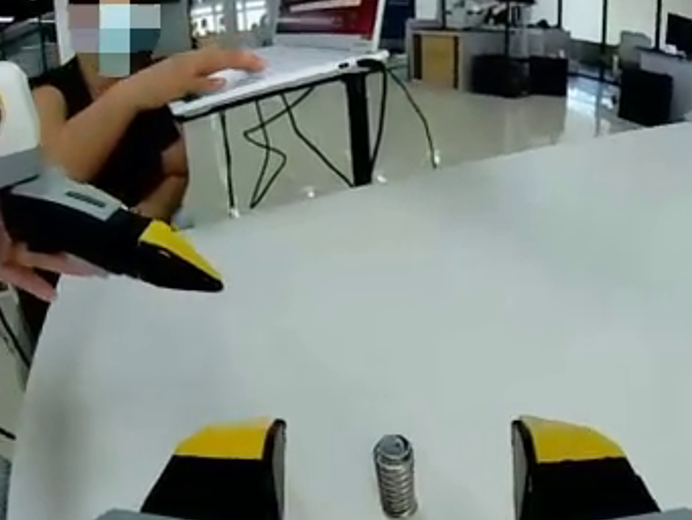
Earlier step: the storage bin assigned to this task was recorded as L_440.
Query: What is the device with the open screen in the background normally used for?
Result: It is a laptop computer, normally used for tasks such as writing, programming and viewing information.
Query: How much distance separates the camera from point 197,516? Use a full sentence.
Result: The z-distance from the camera to point 197,516 is 6.9 cm.
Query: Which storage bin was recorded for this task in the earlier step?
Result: The recorded storage bin was L_440.
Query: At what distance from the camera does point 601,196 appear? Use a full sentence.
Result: Point 601,196 sits 51.6 cm from the camera.
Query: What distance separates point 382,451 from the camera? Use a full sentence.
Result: The distance from the camera to point 382,451 is 15.9 cm.
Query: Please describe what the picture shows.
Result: The picture shows a small metal spring on a white table between two black and yellow gripper jaws, with another black and yellow gripper tip at the left and a person beside a laptop in the background.
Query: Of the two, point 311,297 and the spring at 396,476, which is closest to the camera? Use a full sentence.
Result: Point 311,297 and the spring at 396,476 differ in depth, and the closer of them is the spring at 396,476.
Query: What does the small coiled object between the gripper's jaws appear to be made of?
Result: It appears to be made of metal.
